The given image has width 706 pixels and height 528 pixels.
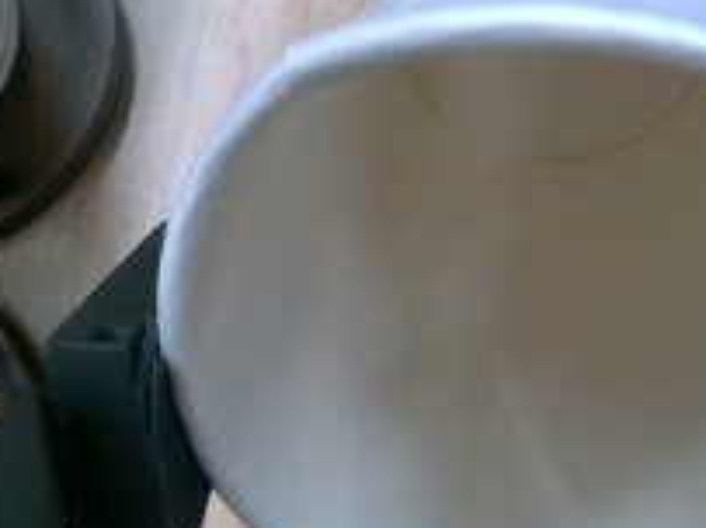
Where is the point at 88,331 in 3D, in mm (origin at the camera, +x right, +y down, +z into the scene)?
(-24, 6, 72)

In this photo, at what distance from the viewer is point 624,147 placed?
0.403 feet

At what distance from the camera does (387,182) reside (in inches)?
4.33

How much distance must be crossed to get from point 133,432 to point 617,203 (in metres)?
0.083

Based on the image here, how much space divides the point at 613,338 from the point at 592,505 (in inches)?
0.91

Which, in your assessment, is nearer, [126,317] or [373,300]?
[126,317]

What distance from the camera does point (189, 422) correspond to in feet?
0.247

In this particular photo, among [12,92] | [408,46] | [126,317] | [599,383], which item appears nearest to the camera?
[408,46]

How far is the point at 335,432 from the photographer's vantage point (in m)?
0.088

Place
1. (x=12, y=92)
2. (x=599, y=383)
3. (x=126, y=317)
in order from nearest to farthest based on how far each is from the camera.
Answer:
(x=126, y=317) < (x=599, y=383) < (x=12, y=92)

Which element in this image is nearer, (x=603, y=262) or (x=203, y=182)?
(x=203, y=182)

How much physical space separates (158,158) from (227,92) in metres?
0.025

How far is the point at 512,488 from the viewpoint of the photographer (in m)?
0.090

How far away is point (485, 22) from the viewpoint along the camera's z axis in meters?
0.047

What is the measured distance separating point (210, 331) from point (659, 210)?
0.227 ft

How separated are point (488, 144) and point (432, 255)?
0.031 metres

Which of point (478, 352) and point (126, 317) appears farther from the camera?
point (478, 352)

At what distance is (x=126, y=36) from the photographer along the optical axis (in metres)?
0.201

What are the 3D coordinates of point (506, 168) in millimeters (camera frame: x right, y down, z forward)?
(28, -17, 134)

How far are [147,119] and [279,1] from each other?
0.155ft

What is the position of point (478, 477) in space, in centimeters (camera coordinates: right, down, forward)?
(1.5, 2.6, 9.1)

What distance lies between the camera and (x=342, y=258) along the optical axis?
9.8cm

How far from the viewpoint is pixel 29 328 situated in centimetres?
18.8
